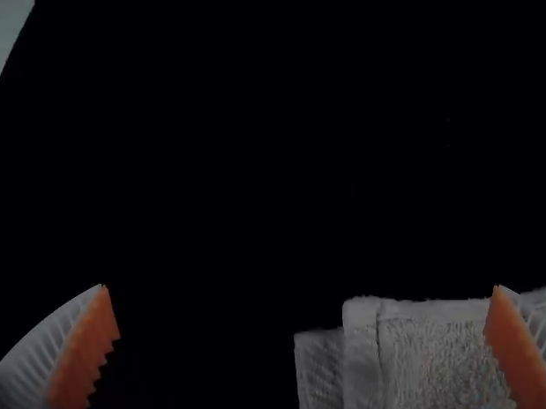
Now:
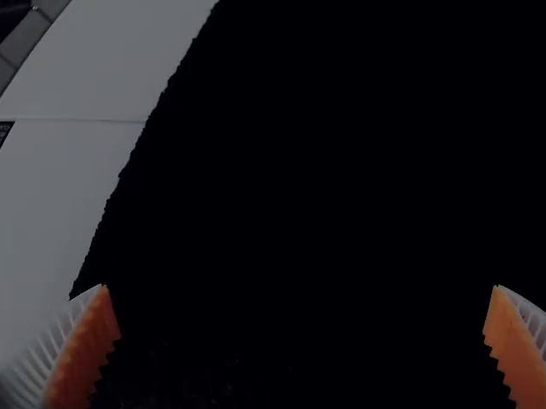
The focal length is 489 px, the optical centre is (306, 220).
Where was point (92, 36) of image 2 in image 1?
out of view
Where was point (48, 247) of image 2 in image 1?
out of view
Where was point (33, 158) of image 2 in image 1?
out of view
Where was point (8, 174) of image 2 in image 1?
out of view
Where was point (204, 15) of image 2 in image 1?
out of view
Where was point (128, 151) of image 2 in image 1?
out of view
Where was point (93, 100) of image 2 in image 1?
out of view
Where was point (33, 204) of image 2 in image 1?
out of view
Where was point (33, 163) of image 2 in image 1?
out of view
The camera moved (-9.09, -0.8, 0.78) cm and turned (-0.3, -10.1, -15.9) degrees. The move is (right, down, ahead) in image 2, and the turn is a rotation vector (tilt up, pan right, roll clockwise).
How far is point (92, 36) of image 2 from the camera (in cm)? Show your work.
In image 1: out of view, so can't triangulate
Estimated depth ≈ 36.5 cm
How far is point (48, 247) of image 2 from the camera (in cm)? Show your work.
In image 1: out of view, so can't triangulate
Estimated depth ≈ 26.2 cm
